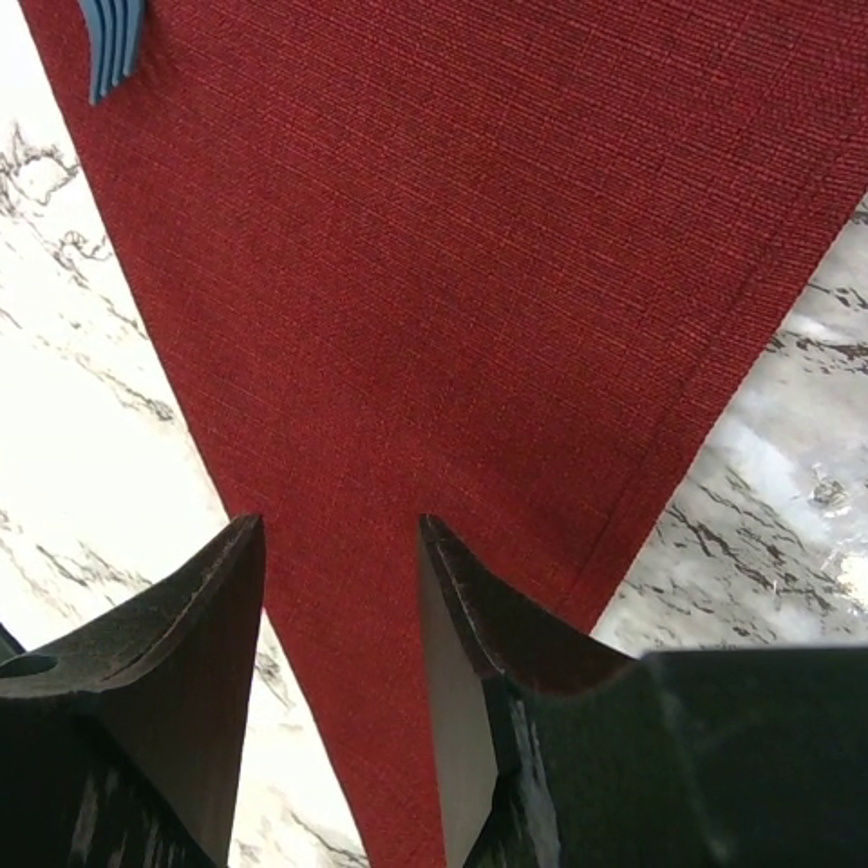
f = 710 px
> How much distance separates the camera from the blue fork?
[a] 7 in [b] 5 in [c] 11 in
a
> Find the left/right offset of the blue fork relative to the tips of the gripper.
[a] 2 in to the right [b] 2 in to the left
b
